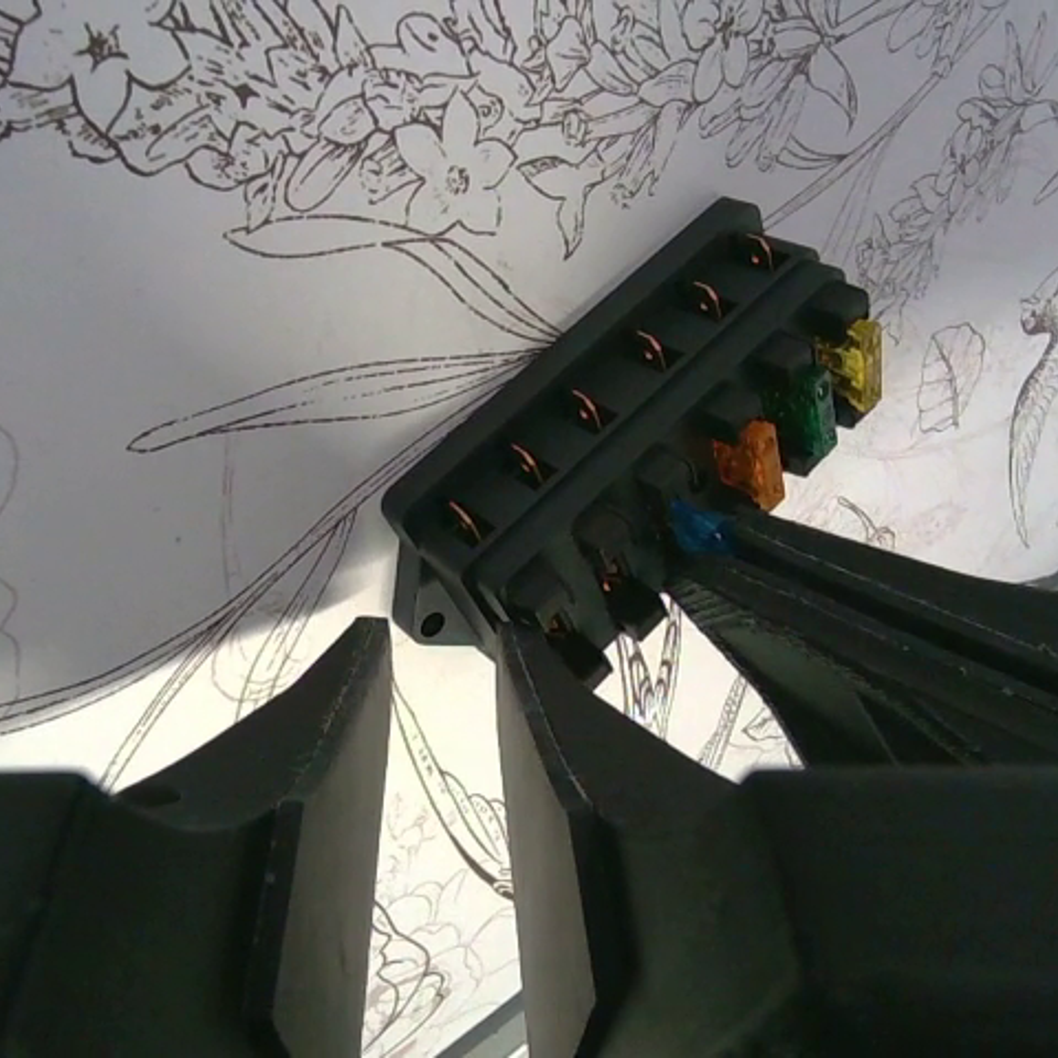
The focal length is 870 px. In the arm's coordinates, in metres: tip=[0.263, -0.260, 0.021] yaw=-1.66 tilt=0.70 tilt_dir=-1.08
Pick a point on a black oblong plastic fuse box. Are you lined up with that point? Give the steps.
Black oblong plastic fuse box: at (530, 516)
Where the gripper would land if lowered straight down: (365, 592)
Offset right in the picture ≈ 0.020 m
Offset up in the picture ≈ 0.019 m
Picture right, in the arm's axes = (cos(yaw), sin(yaw)) = (cos(-1.66), sin(-1.66)) = (-0.089, -0.996)
Picture up, in the arm's axes = (-sin(yaw), cos(yaw)) = (0.996, -0.089)
Move = offset right × picture right + offset up × picture up = 0.020 × (-0.089, -0.996) + 0.019 × (0.996, -0.089) = (0.017, -0.022) m
Goal = tip + move = (0.263, -0.260) + (0.017, -0.022) = (0.280, -0.282) m
Length of the move = √(0.017² + (-0.022)²) = 0.028 m
Lined up (within 0.02 m)? 0.028 ≥ 0.02, so no
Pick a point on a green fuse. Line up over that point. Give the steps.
Green fuse: at (805, 413)
Where the gripper would land if lowered straight down: (365, 592)
Offset right in the picture ≈ 0.075 m
Offset up in the picture ≈ 0.030 m
Picture right, in the arm's axes = (cos(yaw), sin(yaw)) = (cos(-1.66), sin(-1.66)) = (-0.089, -0.996)
Picture up, in the arm's axes = (-sin(yaw), cos(yaw)) = (0.996, -0.089)
Move = offset right × picture right + offset up × picture up = 0.075 × (-0.089, -0.996) + 0.030 × (0.996, -0.089) = (0.023, -0.077) m
Goal = tip + move = (0.263, -0.260) + (0.023, -0.077) = (0.286, -0.337) m
Length of the move = √(0.023² + (-0.077)²) = 0.080 m
Lined up before moving (within 0.02 m)? 0.080 ≥ 0.02, so no
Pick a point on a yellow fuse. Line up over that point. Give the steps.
Yellow fuse: at (854, 362)
Where the gripper would land if lowered straight down: (365, 592)
Offset right in the picture ≈ 0.086 m
Offset up in the picture ≈ 0.038 m
Picture right, in the arm's axes = (cos(yaw), sin(yaw)) = (cos(-1.66), sin(-1.66)) = (-0.089, -0.996)
Picture up, in the arm's axes = (-sin(yaw), cos(yaw)) = (0.996, -0.089)
Move = offset right × picture right + offset up × picture up = 0.086 × (-0.089, -0.996) + 0.038 × (0.996, -0.089) = (0.030, -0.089) m
Goal = tip + move = (0.263, -0.260) + (0.030, -0.089) = (0.293, -0.349) m
Length of the move = √(0.030² + (-0.089)²) = 0.094 m
Lined up before moving (within 0.02 m)? 0.094 ≥ 0.02, so no
